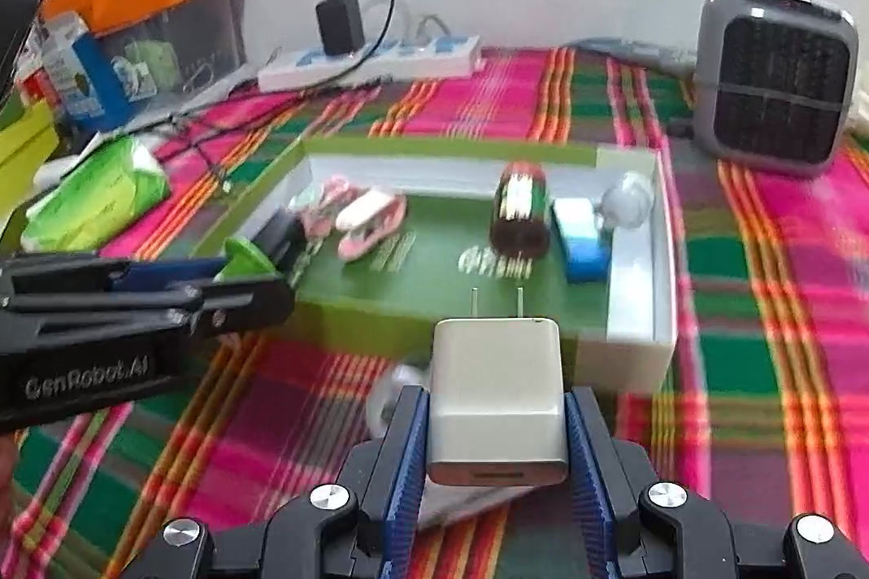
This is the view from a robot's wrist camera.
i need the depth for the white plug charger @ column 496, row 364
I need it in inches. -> The camera is 4.7 in from the white plug charger @ column 496, row 364.
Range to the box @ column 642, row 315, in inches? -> Roughly 9.1 in.
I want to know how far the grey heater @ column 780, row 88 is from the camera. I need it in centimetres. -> About 27.8 cm from the camera.
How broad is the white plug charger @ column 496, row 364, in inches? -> 1.2 in, roughly.
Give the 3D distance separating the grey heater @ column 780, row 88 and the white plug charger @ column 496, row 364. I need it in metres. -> Best guess: 0.290 m.
